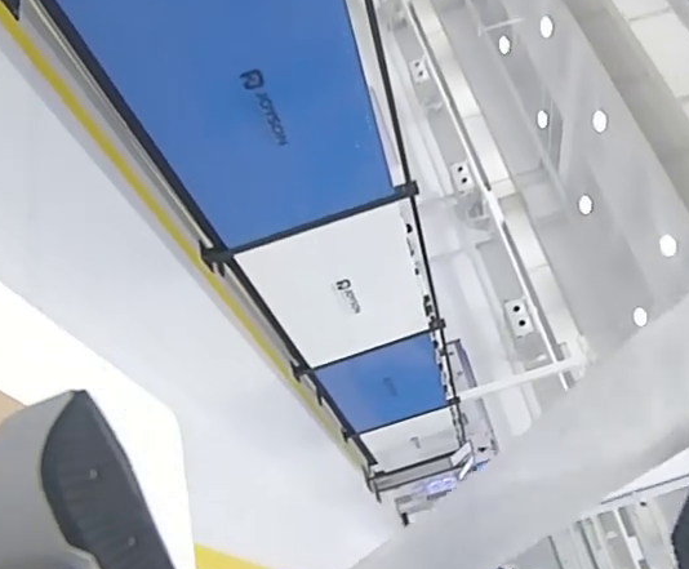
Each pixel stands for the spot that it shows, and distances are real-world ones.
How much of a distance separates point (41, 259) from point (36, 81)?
0.69 metres

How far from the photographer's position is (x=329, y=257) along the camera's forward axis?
3.58 metres

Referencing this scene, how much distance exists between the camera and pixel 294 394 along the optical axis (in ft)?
14.06

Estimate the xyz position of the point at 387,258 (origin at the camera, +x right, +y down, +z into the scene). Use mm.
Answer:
(259, -144, 3667)

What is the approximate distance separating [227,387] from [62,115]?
1.33m

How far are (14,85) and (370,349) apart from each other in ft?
9.15

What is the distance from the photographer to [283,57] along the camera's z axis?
2629 millimetres

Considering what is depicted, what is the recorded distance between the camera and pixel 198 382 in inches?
107.32

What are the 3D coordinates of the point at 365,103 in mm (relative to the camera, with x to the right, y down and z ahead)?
(101, -769, 2863)

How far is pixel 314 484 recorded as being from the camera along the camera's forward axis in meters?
3.93

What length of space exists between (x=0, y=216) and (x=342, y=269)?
2.08 metres

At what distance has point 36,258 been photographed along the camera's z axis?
1901 millimetres

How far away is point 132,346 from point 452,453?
4.63m

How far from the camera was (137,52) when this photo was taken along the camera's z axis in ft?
8.26

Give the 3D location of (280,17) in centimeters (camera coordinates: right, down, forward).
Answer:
(-22.7, -96.7, 250.6)

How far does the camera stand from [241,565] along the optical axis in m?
2.41

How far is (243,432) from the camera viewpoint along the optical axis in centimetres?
300.7
